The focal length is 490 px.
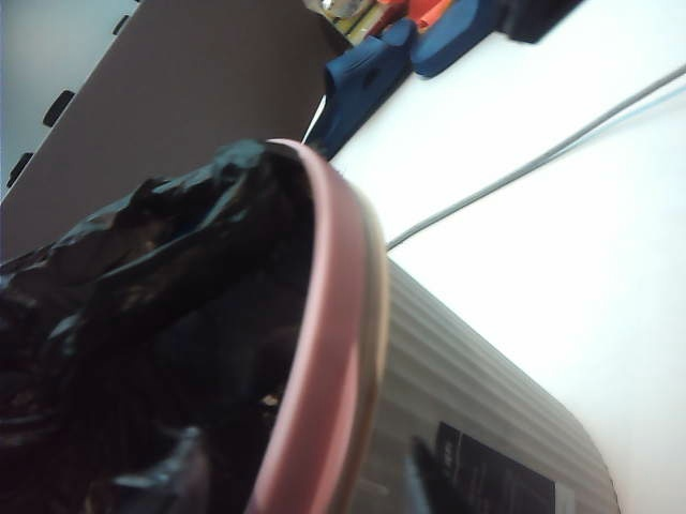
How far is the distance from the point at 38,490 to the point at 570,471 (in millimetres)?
232

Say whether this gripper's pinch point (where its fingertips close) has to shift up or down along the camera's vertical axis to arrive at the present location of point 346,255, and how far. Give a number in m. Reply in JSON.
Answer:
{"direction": "up", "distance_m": 0.039}

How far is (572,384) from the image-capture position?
0.347 meters

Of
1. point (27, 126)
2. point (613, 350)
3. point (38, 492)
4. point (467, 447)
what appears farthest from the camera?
point (27, 126)

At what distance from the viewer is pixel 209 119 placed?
0.770 m

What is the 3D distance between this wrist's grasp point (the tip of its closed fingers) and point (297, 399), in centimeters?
2.0

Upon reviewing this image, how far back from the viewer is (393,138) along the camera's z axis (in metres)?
0.705

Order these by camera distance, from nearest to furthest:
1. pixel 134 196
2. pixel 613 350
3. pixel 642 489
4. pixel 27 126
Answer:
pixel 134 196, pixel 642 489, pixel 613 350, pixel 27 126

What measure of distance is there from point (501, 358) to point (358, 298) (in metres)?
0.155

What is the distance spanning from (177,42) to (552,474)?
0.757 m

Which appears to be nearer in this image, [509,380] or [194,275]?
[194,275]

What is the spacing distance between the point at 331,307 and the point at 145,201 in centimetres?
14.2

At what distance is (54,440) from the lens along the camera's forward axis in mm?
129

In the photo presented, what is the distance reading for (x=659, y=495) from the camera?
27.9cm

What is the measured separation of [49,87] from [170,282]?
5559 mm

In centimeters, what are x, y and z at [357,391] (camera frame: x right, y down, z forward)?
(0.1, 3.3, 12.2)

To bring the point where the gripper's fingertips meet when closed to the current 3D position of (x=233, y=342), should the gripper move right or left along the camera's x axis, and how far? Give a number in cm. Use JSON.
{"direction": "left", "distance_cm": 2.6}

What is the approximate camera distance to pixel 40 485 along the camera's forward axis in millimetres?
128

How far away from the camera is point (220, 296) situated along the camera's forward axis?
5.63 inches

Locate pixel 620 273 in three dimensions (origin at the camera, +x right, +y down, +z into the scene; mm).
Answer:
(199, 11, 363)

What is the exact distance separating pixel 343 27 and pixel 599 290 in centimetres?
66.7

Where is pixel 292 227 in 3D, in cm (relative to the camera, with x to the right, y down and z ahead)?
(-1.9, -1.0, 15.5)

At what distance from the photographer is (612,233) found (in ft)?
1.259

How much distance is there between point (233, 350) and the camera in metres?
0.146

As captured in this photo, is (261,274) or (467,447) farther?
(467,447)

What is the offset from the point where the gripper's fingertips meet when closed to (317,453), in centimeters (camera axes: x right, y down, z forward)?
(0.1, 0.7, 1.7)

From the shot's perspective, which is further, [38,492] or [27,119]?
[27,119]
